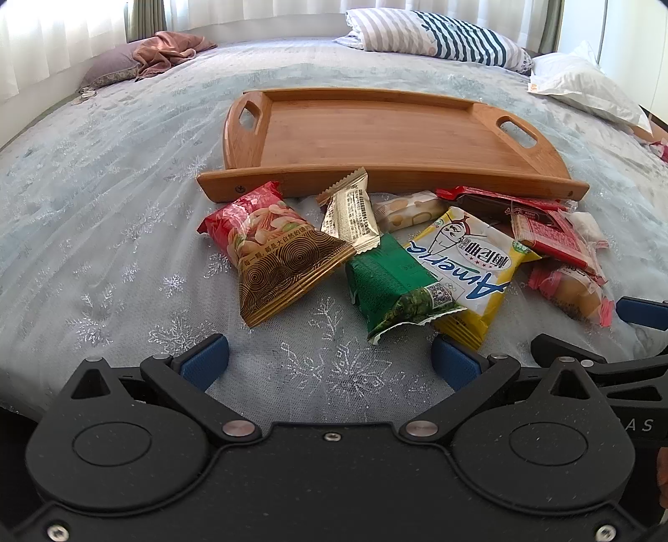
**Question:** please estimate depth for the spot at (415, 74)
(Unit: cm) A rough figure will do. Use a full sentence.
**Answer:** From the viewpoint of this photo, the spot at (415, 74) is 56 centimeters away.

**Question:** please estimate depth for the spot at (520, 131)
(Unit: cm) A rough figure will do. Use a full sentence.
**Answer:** From the viewpoint of this photo, the spot at (520, 131) is 36 centimeters away.

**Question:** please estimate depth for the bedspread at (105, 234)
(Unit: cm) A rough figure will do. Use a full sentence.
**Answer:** From the viewpoint of this photo, the bedspread at (105, 234) is 20 centimeters away.

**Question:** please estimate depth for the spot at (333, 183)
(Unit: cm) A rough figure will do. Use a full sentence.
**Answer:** From the viewpoint of this photo, the spot at (333, 183) is 23 centimeters away.

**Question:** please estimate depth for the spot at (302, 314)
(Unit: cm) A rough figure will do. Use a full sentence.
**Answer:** From the viewpoint of this photo, the spot at (302, 314) is 16 centimeters away.

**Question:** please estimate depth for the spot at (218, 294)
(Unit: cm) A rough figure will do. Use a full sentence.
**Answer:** From the viewpoint of this photo, the spot at (218, 294) is 16 centimeters away.

